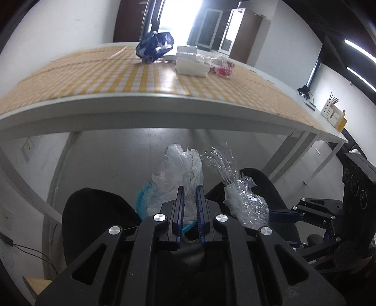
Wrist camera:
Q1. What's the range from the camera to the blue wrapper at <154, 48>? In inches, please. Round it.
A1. 10 inches.

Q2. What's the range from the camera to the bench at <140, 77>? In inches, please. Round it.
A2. 8 inches.

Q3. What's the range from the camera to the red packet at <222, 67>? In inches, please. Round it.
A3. 13 inches.

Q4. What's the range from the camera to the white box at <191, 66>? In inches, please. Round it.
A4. 10 inches.

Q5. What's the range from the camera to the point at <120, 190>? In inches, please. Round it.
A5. 32 inches.

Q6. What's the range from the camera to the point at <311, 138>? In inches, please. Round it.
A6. 16 inches.

